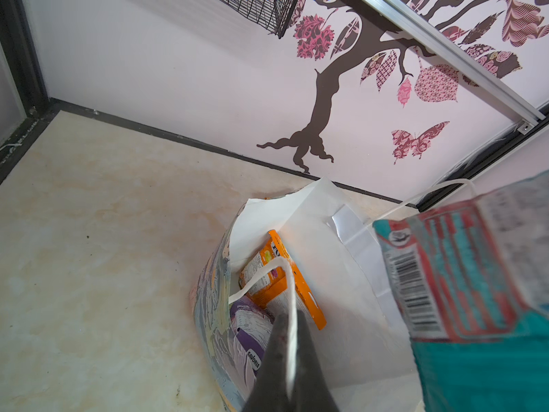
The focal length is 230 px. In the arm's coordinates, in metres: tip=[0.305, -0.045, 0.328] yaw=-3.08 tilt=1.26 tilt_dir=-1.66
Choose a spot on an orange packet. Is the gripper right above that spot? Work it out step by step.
Orange packet: at (264, 294)
Where the gripper would land: (184, 402)
Error right in the picture ~ 0.075 m
Error up in the picture ~ 0.115 m
Picture right, in the arm's axes = (cos(yaw), sin(yaw)) = (cos(-3.08), sin(-3.08)) = (-0.998, -0.062)
Picture up, in the arm's axes = (-sin(yaw), cos(yaw)) = (0.062, -0.998)
Move = error right * picture right + error up * picture up = 0.075 * (-0.998, -0.062) + 0.115 * (0.062, -0.998) = (-0.068, -0.119) m
Target = tip + move = (0.305, -0.045) + (-0.068, -0.119) = (0.237, -0.164) m
Distance to move = sqrt((-0.068)**2 + (-0.119)**2) = 0.137 m
Lined up (within 0.02 m)? 0.137 >= 0.02, so no
